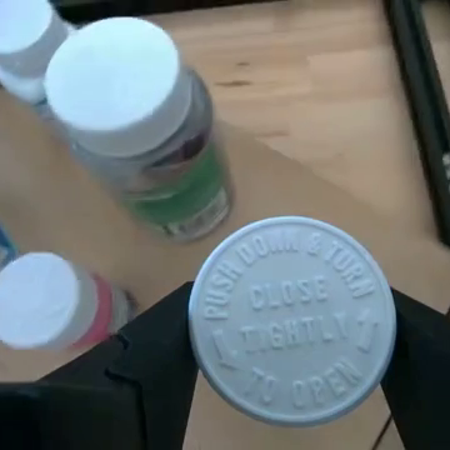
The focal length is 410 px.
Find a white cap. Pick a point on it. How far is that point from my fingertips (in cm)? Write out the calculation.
Where the fingertips would meet: pixel (288, 297), depth ~ 10.9 cm
White cap: pixel (118, 86), depth ~ 14.1 cm
Ahead = object depth - fingertip depth = 14.1 - 10.9 = 3.2 cm
Right of the fingertips ~ -5.6 cm
Down from the fingertips ~ -6.7 cm
Distance = sqrt(ahead**2 + right**2 + down**2) = sqrt(3.2**2 + (-5.6)**2 + (-6.7)**2) = 9.3 cm
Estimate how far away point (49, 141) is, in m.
0.274
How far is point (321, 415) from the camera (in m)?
0.080
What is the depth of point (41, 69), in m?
0.205
